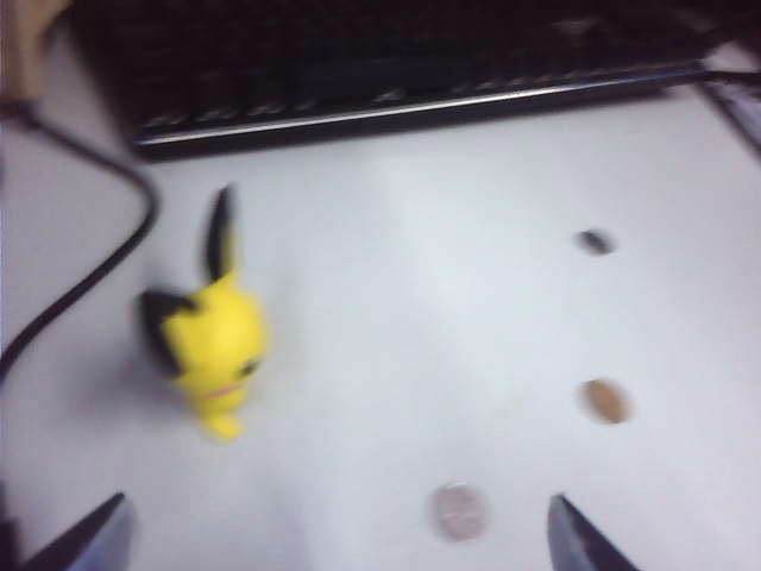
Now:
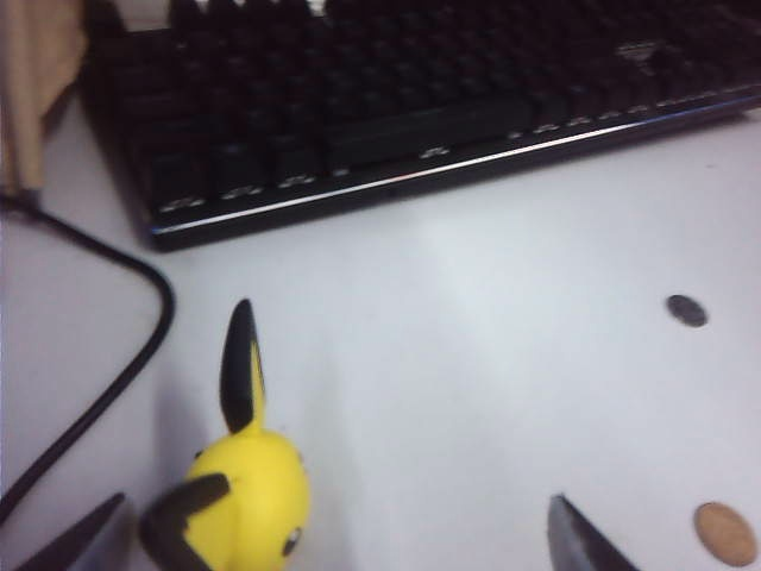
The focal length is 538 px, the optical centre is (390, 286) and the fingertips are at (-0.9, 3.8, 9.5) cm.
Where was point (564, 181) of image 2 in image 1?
[502, 134]
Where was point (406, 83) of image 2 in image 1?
[364, 36]
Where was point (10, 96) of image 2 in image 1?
[15, 10]
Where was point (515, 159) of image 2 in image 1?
[460, 110]
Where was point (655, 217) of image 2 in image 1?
[578, 169]
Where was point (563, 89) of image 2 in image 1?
[504, 52]
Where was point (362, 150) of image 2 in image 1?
[324, 87]
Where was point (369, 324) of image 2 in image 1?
[326, 234]
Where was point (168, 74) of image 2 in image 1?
[151, 8]
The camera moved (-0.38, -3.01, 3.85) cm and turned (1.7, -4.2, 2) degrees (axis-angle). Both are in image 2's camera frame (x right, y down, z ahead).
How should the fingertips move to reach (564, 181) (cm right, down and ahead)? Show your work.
In image 1: (502, 134)
Lens distortion: small
With the camera's turn undone = (502, 134) rotated by (-1.7, 4.2, -2) degrees = (538, 144)
Shift in y = 144 - 181 = -37 px
Pixels from centre = 144 - 286 = -142 px
Depth = (focal length * move down - pixels from centre * move ahead) / shift = (538 * (-3.01) - (-142) * 3.85) / (-37) = (-1619.38 - (-546.7)) / (-37) = -1072.68 / (-37) = 29.0 cm
Right of the camera = (x - centre x) * depth / focal length = (564 - 390) * 29.0 / 538 = 9.4 cm
Down from the camera = (y - centre y) * depth / focal length = (181 - 286) * 29.0 / 538 = -5.7 cm
Offset = (right, down, depth) - fingertips = (9.4, -5.7, 29.0) - (-0.9, 3.8, 9.5) = (10.3, -9.5, 19.5) cm
Between the fingers? no
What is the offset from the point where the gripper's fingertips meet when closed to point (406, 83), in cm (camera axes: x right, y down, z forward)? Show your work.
In image 1: (364, 36)
Lens distortion: small
With the camera's turn undone = (364, 36) rotated by (-1.7, 4.2, -2) degrees = (395, 56)
Shift in y = 56 - 83 = -27 px
Pixels from centre = 56 - 286 = -230 px
Depth = (focal length * move down - pixels from centre * move ahead) / shift = (538 * (-3.01) - (-230) * 3.85) / (-27) = (-1619.38 - (-885.5)) / (-27) = -733.88 / (-27) = 27.2 cm
Right of the camera = (x - centre x) * depth / focal length = (406 - 390) * 27.2 / 538 = 0.8 cm
Down from the camera = (y - centre y) * depth / focal length = (83 - 286) * 27.2 / 538 = -10.3 cm
Offset = (right, down, depth) - fingertips = (0.8, -10.3, 27.2) - (-0.9, 3.8, 9.5) = (1.7, -14.1, 17.7) cm
Between the fingers? no
